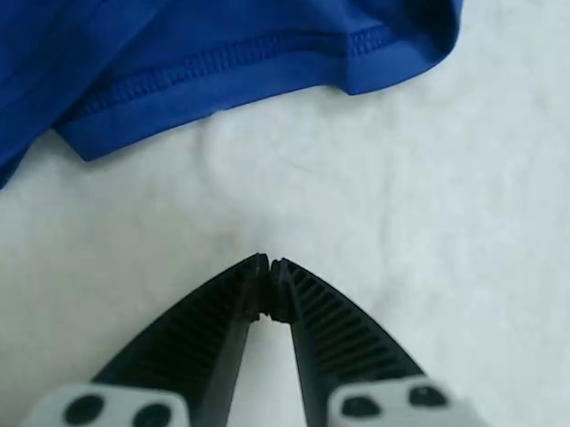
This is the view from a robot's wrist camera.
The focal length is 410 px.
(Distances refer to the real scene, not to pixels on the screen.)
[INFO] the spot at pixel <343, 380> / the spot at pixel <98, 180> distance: 12 centimetres.
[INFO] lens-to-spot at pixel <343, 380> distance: 9 centimetres.
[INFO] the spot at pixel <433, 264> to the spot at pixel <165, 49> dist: 13 centimetres.
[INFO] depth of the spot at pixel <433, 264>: 17 centimetres.
